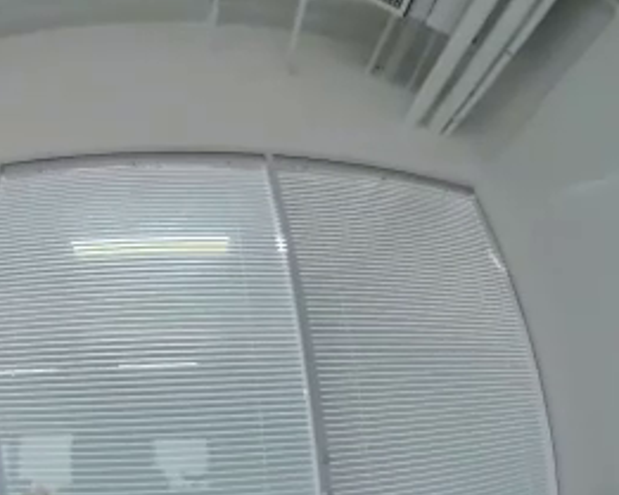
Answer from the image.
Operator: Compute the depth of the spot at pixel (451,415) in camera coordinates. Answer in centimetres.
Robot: About 116.8 cm.
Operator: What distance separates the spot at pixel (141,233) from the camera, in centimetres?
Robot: About 111.4 cm.
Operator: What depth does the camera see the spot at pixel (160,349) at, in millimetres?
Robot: About 920 mm.
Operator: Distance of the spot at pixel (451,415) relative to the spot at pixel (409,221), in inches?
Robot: About 30.3 in.
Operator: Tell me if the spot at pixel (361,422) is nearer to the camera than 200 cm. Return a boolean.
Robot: True
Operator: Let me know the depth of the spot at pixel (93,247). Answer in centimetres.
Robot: About 102.5 cm.
